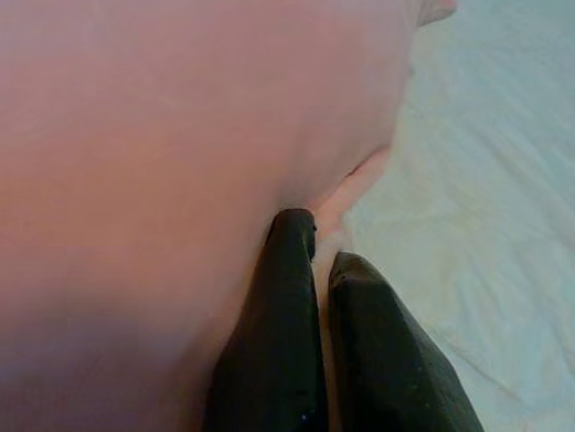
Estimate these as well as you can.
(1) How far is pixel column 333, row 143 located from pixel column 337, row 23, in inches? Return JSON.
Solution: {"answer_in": 1.1}
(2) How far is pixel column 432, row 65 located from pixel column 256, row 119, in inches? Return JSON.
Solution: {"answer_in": 13.3}
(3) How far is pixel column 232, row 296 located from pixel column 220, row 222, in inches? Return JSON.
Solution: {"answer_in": 0.5}
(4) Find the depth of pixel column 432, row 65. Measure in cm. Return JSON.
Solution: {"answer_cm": 37.8}
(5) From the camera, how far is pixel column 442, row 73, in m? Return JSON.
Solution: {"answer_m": 0.376}
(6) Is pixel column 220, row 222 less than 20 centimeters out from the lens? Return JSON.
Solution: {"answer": true}
